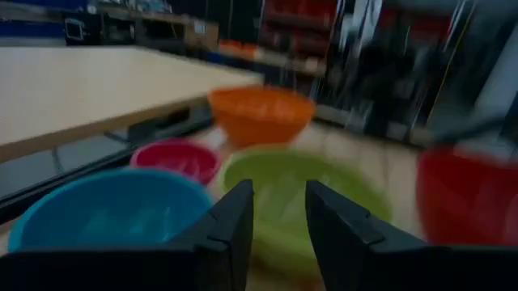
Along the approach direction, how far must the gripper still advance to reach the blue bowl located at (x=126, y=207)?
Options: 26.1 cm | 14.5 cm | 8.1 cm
14.5 cm
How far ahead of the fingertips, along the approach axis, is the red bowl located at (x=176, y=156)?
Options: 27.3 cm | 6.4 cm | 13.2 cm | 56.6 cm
27.3 cm
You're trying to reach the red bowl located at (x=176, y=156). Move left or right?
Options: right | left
left
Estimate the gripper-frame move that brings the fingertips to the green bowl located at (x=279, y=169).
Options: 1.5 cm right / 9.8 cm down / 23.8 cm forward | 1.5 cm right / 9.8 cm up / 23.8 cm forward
1.5 cm right / 9.8 cm down / 23.8 cm forward
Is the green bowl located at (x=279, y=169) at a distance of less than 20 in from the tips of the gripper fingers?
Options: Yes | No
Yes
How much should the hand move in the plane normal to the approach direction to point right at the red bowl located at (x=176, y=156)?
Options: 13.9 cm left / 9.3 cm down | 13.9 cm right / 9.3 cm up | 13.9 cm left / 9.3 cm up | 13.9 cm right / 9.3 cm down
13.9 cm left / 9.3 cm down
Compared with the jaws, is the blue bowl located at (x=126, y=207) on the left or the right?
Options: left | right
left
